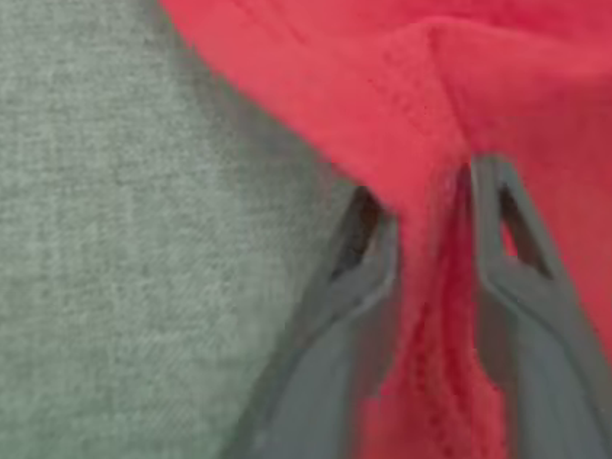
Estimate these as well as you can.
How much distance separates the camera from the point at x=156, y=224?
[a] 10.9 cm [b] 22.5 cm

a

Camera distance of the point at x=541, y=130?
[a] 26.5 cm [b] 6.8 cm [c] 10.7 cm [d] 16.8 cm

c

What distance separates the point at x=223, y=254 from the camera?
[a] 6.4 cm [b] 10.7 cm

b

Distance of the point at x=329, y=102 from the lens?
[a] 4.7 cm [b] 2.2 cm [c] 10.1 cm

c

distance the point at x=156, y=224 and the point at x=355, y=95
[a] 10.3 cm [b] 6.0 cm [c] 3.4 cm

c

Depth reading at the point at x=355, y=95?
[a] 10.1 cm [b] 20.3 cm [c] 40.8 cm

a

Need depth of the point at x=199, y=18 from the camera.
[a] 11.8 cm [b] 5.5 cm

a

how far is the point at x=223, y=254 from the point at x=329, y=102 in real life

2.7 cm

